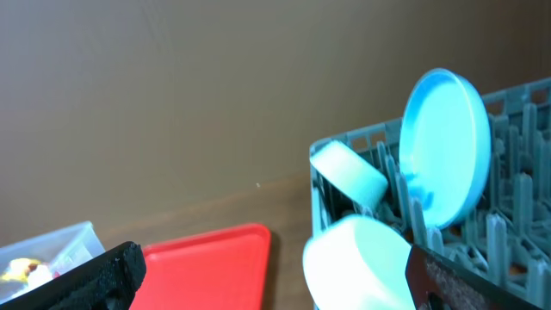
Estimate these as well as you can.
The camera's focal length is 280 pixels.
1. Looking at the image, how far left or right of the fingertips is the grey rack at (516,216)?
[A] right 259 millimeters
[B] left 259 millimeters
A
2. right shift needed to reach the upright blue plate at (443,146)?
[A] No
[B] Yes
B
3. Estimate the camera's range to the grey rack at (516,216).
[A] 90 millimeters
[B] 163 millimeters
[C] 295 millimeters
[D] 50 millimeters
C
4. How far does the hand have to reach forward to get level with the upright blue plate at (443,146)?
[A] 249 millimeters
[B] 146 millimeters
A
